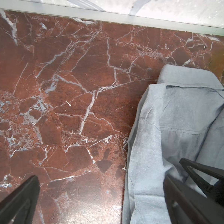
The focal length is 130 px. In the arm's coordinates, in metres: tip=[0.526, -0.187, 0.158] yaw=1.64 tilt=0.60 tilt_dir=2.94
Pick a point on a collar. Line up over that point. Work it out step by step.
Collar: pixel (185, 81)
Spot straight below the gripper: (86, 149)
Error right in the image ≈ 0.193 m
Error up in the image ≈ 0.122 m
Image right, in the arm's axes = (cos(yaw), sin(yaw)) = (cos(1.64), sin(1.64)) = (-0.069, 0.998)
Image up, in the arm's axes = (-sin(yaw), cos(yaw)) = (-0.998, -0.069)
Move = error right × image right + error up × image up = 0.193 × (-0.069, 0.998) + 0.122 × (-0.998, -0.069) = (-0.135, 0.184) m
Goal = tip + move = (0.526, -0.187) + (-0.135, 0.184) = (0.391, -0.003) m
Distance to move = √((-0.135)² + 0.184²) = 0.228 m
Lined up before moving (within 0.02 m)? 0.228 ≥ 0.02, so no
